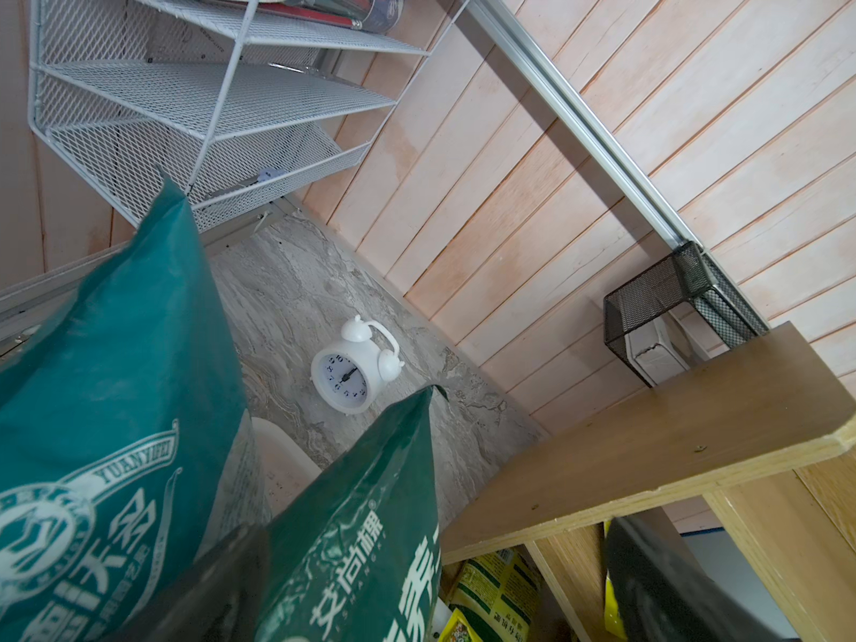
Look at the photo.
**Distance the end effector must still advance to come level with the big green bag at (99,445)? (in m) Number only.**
0.016

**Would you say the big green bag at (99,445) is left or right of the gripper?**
left

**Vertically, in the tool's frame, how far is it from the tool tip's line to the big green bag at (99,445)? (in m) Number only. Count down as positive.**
-0.013

